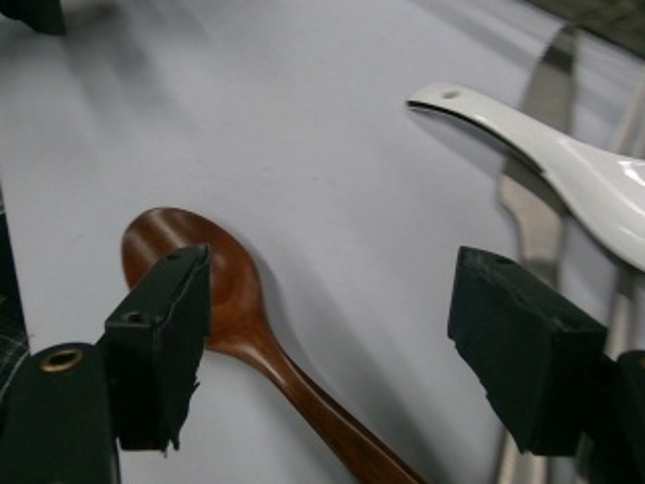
If I'm looking through this camera, how far away is pixel (259, 295)? Measure in meters. A rough figure will do.
0.15
How far from the camera would you say the white ceramic spoon near (607, 192) is? Measure in meters. A rough figure will do.
0.14
What distance separates pixel (525, 23) from the camera? Measure in meters. A rough figure will do.
0.20
What's the depth to the metal knife near (539, 230)? Measure in meters. A rough figure will do.
0.15
Is pixel (375, 238) at less than 0.07m from the camera?
No
